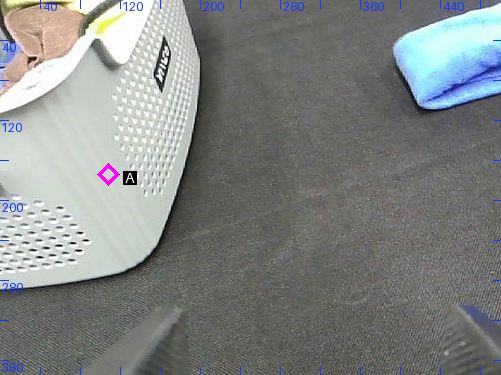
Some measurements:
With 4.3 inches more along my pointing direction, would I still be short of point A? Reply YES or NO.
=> YES
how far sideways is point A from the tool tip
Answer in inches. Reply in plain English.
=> Should be 5.7 inches left.
